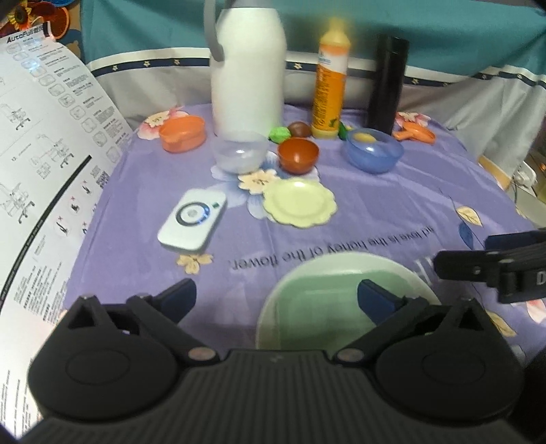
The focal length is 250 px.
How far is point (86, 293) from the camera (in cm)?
22.6
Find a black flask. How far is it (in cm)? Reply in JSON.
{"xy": [387, 82], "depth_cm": 41.1}
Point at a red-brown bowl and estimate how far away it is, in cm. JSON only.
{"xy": [298, 155], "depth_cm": 39.9}
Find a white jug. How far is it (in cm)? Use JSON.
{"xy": [247, 68], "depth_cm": 36.4}
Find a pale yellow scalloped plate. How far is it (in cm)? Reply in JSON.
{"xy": [299, 203], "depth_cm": 33.9}
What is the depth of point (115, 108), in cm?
51.1
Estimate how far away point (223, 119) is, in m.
0.438
